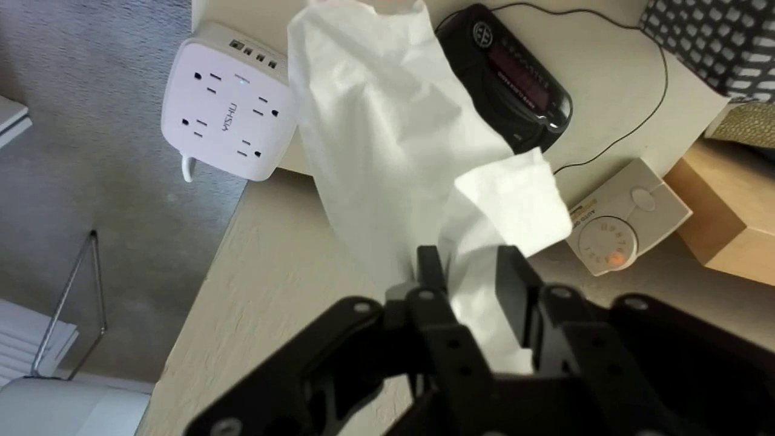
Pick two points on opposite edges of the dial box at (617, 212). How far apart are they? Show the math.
Real span ≈ 7.3 cm
Edge pixels: (599, 188), (647, 251)
Span in the image = √((647 - 599)² + (251 - 188)²) = 79 px
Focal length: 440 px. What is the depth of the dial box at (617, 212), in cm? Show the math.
Depth = focal length · real span / span in the image = 440 · 7.3 / 79 = 40.7 cm
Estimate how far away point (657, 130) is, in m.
0.408
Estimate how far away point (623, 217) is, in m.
0.411
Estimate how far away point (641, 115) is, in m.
0.399
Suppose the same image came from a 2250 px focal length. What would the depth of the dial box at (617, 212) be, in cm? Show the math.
Depth = focal length · real span / span in the image = 2250 · 7.3 / 79 = 207.9 cm
